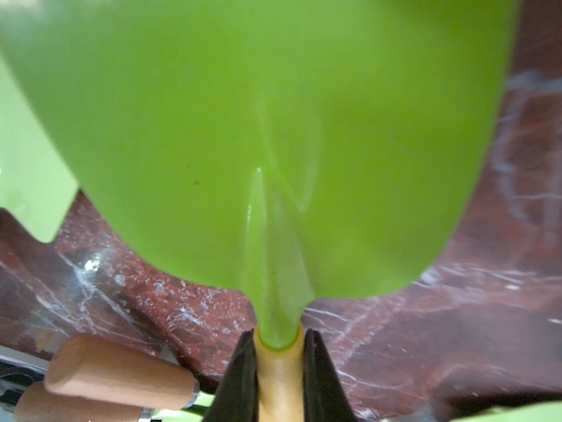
Looking through the camera, the surface at (559,294) is about 9.0 cm away.
The distance separating the surface at (559,294) and the surface at (476,148) is roughly 7.4 cm.
Looking at the surface at (476,148) and the surface at (4,286), the one further back is the surface at (4,286).
Between the surface at (549,304) and the surface at (50,295), the more distant from the lens is the surface at (50,295).
The surface at (115,260) has a depth from the camera of 11.1 cm.
The surface at (124,256) has a depth from the camera of 10.9 cm.
The distance of the surface at (115,260) from the surface at (549,304) is about 18.6 cm.
